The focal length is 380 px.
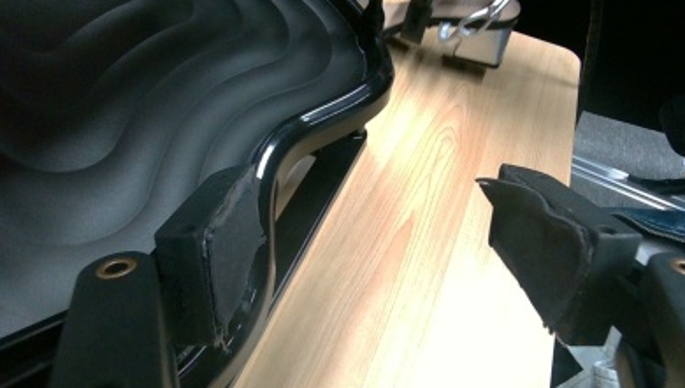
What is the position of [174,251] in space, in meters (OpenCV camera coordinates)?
(-0.033, 0.011, 0.074)

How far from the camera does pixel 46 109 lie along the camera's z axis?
15.3cm

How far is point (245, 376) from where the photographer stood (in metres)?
0.23

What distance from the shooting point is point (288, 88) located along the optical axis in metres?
0.22

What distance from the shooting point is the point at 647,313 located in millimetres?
64

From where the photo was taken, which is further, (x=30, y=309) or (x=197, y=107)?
(x=197, y=107)

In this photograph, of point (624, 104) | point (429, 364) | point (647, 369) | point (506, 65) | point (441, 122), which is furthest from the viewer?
point (624, 104)

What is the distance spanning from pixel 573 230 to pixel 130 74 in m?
0.19

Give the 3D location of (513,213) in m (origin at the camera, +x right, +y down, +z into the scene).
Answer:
(0.044, 0.005, 0.096)

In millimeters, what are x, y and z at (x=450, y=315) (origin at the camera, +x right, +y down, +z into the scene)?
(75, 84, 262)

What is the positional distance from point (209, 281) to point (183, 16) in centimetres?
18.0

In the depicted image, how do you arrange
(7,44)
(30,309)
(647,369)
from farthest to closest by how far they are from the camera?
(7,44) → (30,309) → (647,369)

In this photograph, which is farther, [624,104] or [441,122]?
[624,104]

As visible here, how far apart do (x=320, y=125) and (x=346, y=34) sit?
3.70 inches

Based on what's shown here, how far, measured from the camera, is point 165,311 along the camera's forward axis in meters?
0.07

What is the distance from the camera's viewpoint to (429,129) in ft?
1.20

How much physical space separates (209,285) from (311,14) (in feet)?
0.73

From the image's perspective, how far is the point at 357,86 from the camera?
0.739 feet

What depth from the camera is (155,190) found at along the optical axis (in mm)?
163

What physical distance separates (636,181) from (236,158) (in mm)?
1556

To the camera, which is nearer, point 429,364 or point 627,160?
point 429,364

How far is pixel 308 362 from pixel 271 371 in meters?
0.02

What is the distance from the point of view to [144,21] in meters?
0.19
